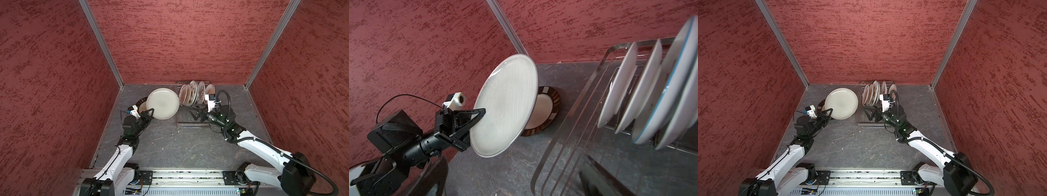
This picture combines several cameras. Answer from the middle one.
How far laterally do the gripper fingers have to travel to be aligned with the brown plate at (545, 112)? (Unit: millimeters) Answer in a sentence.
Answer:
The left-right offset of the brown plate at (545, 112) with respect to the end effector is 118 mm to the right.
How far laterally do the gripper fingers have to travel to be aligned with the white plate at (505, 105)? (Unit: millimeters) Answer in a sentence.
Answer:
The left-right offset of the white plate at (505, 105) with respect to the end effector is 16 mm to the left.
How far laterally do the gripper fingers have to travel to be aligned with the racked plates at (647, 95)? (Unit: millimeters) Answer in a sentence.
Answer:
The left-right offset of the racked plates at (647, 95) with respect to the end effector is 215 mm to the right.
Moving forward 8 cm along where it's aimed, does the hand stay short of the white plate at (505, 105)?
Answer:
Yes
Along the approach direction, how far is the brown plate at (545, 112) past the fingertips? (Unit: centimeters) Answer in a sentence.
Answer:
The approach-axis offset between the TCP and the brown plate at (545, 112) is 33.6 cm.
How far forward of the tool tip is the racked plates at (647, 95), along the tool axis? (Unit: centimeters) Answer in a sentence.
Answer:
Moving straight along its axis, the tool tip reaches the level of the racked plates at (647, 95) after 12.7 cm.
